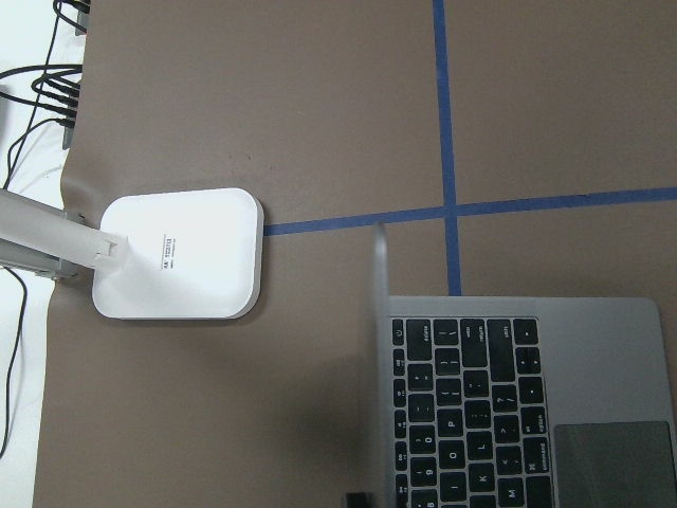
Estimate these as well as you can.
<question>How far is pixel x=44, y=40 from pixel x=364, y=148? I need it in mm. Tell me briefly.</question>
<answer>About 533 millimetres.</answer>
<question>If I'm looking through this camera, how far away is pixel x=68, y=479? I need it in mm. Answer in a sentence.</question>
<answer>The depth is 459 millimetres.</answer>
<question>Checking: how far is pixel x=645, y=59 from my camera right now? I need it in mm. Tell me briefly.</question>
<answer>Around 392 millimetres.</answer>
